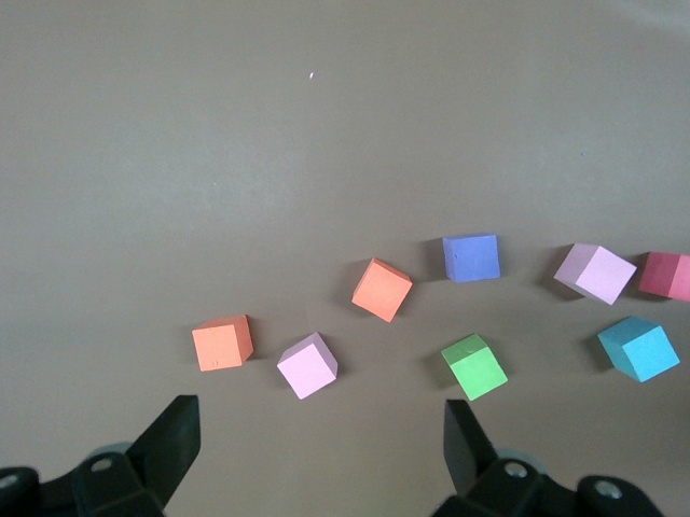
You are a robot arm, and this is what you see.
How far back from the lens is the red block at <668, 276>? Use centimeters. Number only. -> 56.4
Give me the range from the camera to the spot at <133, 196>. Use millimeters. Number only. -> 614
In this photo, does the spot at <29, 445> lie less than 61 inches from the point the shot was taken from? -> yes
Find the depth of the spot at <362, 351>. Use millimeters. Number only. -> 636
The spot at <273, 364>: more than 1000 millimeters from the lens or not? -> no
